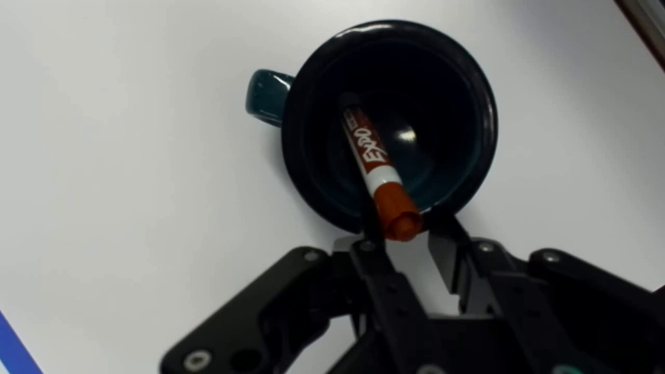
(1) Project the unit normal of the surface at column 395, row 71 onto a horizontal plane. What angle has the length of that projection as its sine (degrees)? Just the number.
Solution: 83
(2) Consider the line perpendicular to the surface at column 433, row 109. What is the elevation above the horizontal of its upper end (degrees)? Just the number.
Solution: 6
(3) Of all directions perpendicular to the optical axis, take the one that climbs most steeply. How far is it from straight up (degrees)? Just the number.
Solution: 85
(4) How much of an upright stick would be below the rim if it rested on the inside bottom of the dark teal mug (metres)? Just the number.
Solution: 0.078
